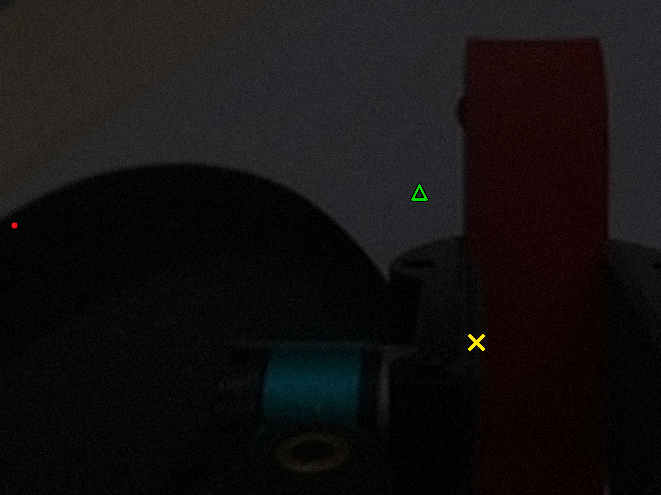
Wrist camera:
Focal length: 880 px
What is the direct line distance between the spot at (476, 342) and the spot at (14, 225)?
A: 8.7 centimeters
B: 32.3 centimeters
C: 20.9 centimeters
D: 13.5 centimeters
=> C: 20.9 centimeters
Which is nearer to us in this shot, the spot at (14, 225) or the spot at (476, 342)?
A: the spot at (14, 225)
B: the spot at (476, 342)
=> B: the spot at (476, 342)
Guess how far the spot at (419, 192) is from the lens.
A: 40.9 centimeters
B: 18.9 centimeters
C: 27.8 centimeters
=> C: 27.8 centimeters
